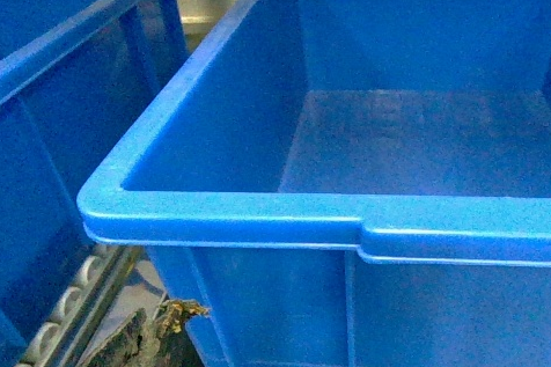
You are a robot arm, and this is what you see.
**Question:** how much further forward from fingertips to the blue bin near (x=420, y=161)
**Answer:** Looks like 39.6cm.

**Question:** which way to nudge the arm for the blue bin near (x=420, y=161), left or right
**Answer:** Going by the photo, right.

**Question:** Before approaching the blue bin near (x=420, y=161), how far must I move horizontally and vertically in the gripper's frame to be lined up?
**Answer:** The gripper should go 7.4cm right and 12.5cm down.

